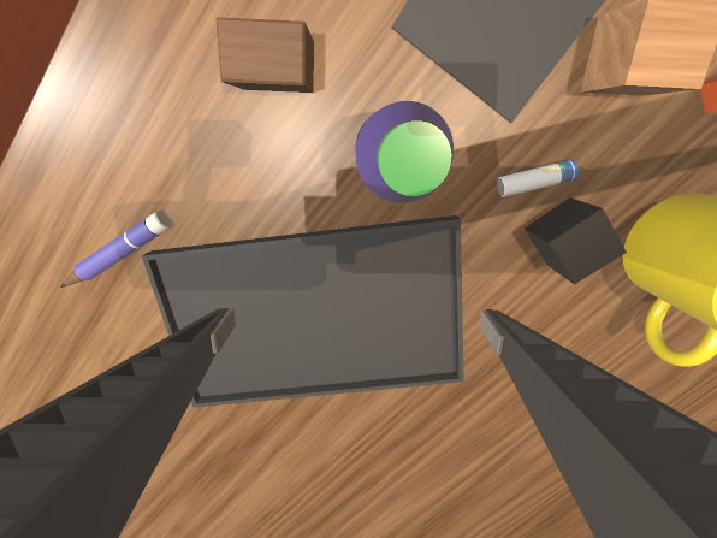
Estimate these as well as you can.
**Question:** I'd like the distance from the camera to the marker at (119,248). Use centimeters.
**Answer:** ~26.3 cm

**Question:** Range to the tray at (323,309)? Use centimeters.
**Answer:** ~29.5 cm

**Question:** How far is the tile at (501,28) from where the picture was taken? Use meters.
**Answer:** ~0.226 m

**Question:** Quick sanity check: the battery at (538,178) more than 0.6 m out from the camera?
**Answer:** nope

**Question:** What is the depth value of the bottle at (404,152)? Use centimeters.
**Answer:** ~14.8 cm

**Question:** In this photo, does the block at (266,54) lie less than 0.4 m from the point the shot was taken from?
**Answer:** yep

